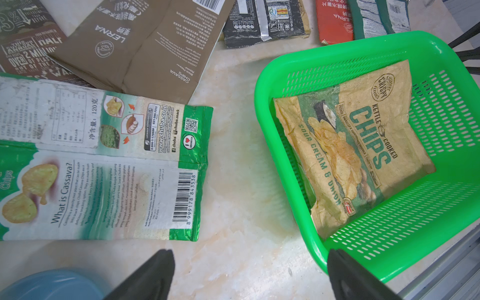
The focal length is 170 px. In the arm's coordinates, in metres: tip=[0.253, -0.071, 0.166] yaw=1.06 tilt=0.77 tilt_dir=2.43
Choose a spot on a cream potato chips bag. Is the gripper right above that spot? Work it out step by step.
Cream potato chips bag: at (354, 141)
Going straight down, the gripper lands at: (225, 226)
Offset right in the picture: about 0.211 m
Offset up in the picture: about 0.123 m
Picture right, in the arm's axes = (cos(yaw), sin(yaw)) = (cos(1.06), sin(1.06)) = (0.489, 0.872)
Picture up, in the arm's axes = (-sin(yaw), cos(yaw)) = (-0.872, 0.489)
Move = offset right * picture right + offset up * picture up = 0.211 * (0.489, 0.872) + 0.123 * (-0.872, 0.489) = (-0.004, 0.244) m
New position = tip + move = (0.253, -0.071) + (-0.004, 0.244) = (0.249, 0.173) m
Length of the move = sqrt((-0.004)^2 + 0.244^2) = 0.244 m
Lined up (within 0.02 m)? 0.244 >= 0.02, so no
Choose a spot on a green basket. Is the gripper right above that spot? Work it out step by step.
Green basket: at (390, 238)
Going straight down, the gripper lands at: (225, 226)
Offset right in the picture: about 0.203 m
Offset up in the picture: about -0.012 m
Picture right, in the arm's axes = (cos(yaw), sin(yaw)) = (cos(1.06), sin(1.06)) = (0.489, 0.872)
Picture up, in the arm's axes = (-sin(yaw), cos(yaw)) = (-0.872, 0.489)
Move = offset right * picture right + offset up * picture up = 0.203 * (0.489, 0.872) + (-0.012) * (-0.872, 0.489) = (0.110, 0.171) m
New position = tip + move = (0.253, -0.071) + (0.110, 0.171) = (0.363, 0.100) m
Length of the move = sqrt(0.110^2 + 0.171^2) = 0.203 m
Lined up (within 0.02 m)? 0.203 >= 0.02, so no
